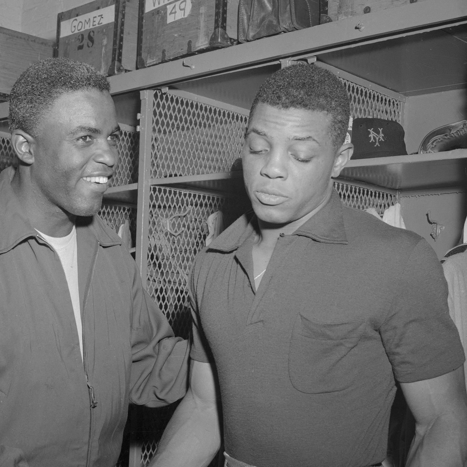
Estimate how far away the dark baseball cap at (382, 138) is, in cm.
240.4
